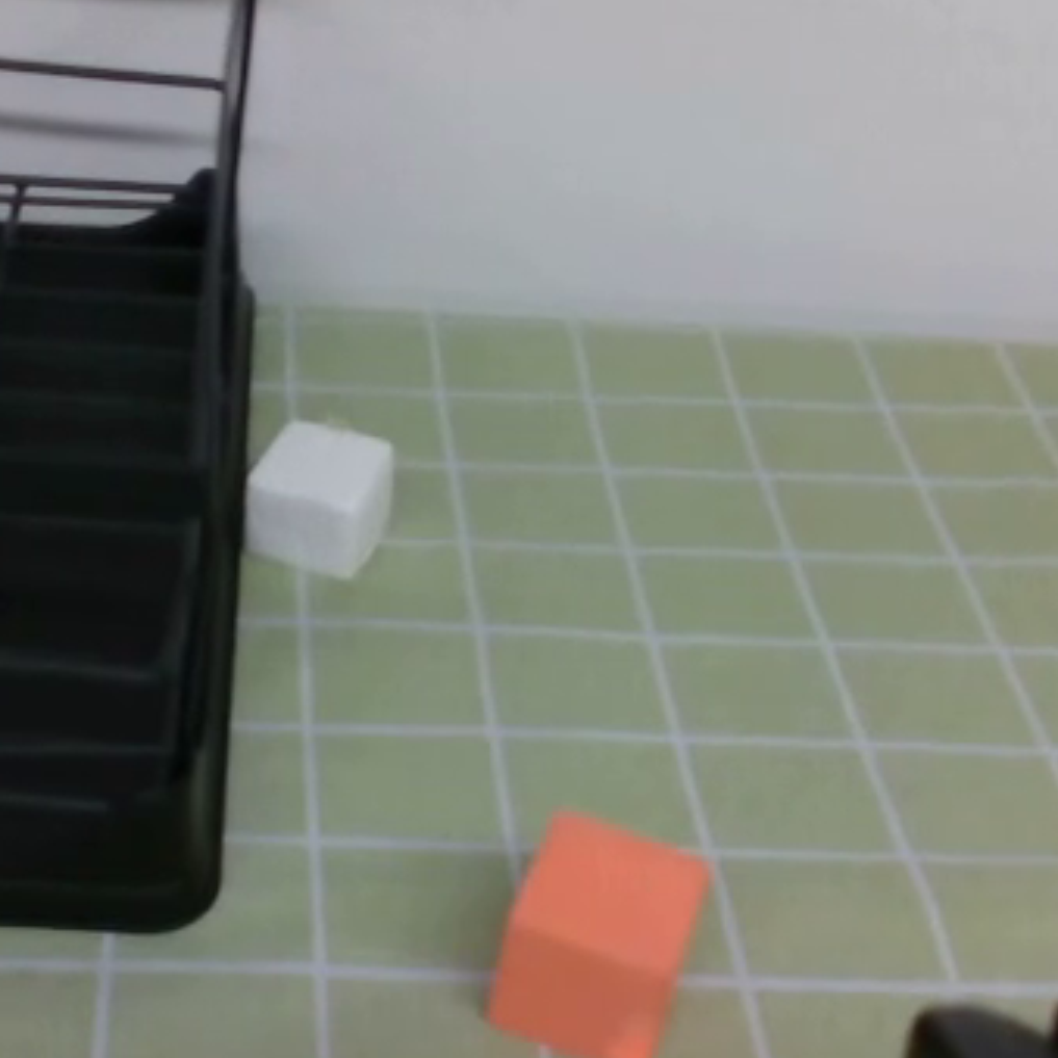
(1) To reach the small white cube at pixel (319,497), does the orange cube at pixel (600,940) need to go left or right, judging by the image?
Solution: left
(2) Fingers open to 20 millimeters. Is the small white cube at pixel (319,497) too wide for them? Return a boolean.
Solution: true
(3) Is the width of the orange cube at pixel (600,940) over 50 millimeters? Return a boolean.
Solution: false
